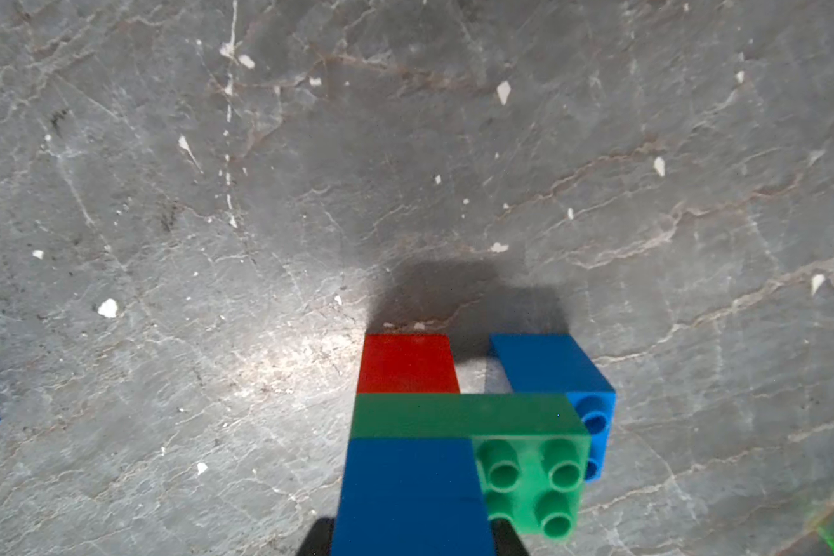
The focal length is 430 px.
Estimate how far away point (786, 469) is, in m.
0.190
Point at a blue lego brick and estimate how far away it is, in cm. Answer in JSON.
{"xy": [410, 508], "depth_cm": 8.4}
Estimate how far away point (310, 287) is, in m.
0.152
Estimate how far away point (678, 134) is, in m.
0.140
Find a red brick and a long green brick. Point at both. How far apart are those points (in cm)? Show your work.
Red brick: pixel (405, 365), depth: about 13.9 cm
Long green brick: pixel (461, 415), depth: about 10.8 cm
Gap in the image plane: about 1.7 cm
Depth gap = 13.9 - 10.8 = 3.1 cm
Total distance = sqrt(gap in the image plane^2 + depth gap^2) = sqrt(1.7^2 + 3.1^2) = 3.5 cm
